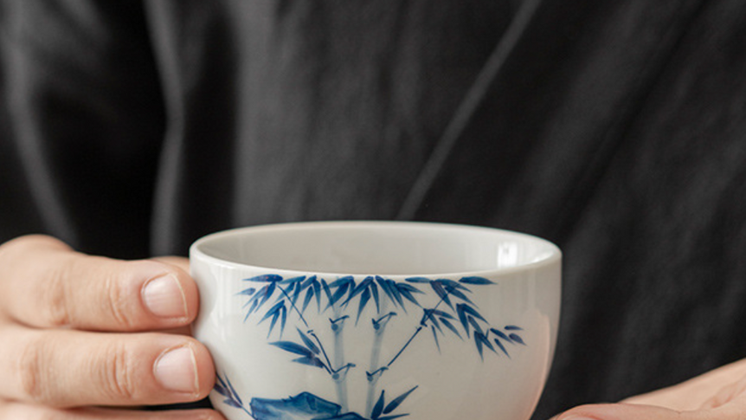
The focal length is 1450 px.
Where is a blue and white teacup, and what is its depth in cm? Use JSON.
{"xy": [377, 345], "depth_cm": 33.2}
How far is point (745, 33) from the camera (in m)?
0.466
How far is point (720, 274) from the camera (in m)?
0.478
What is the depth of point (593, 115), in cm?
47.1
